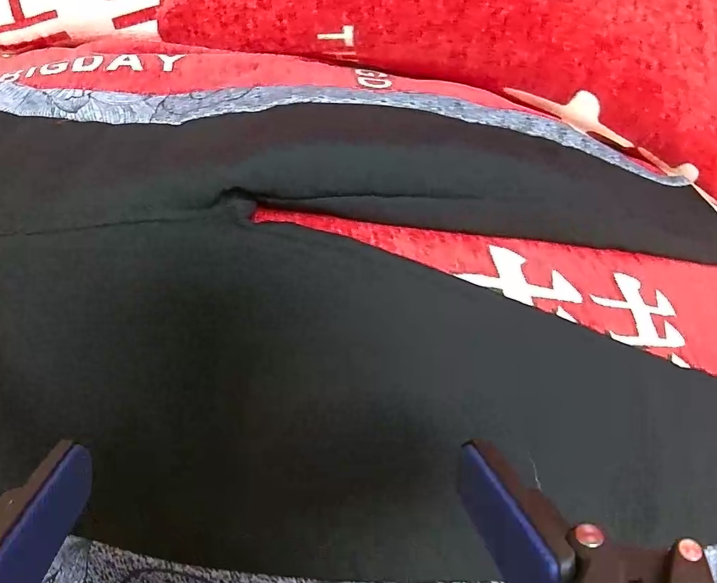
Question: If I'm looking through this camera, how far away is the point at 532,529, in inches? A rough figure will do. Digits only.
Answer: 3

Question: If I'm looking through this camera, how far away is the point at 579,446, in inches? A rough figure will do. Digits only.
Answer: 7

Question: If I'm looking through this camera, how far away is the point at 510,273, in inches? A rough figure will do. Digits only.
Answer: 10

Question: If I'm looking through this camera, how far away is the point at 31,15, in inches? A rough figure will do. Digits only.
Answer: 12

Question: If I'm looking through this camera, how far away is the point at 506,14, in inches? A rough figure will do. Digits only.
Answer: 13

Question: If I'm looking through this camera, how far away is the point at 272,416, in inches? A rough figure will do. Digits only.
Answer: 6

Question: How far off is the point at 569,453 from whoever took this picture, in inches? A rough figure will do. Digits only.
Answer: 7

